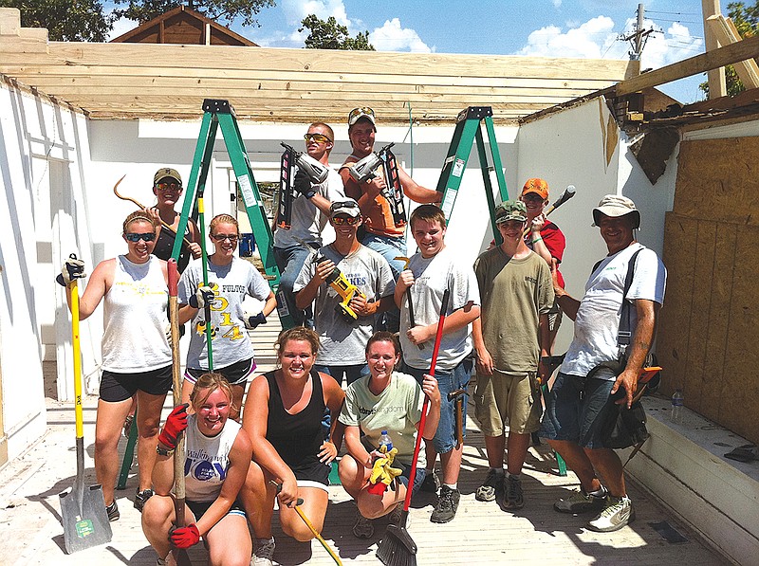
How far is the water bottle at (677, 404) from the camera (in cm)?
347.3
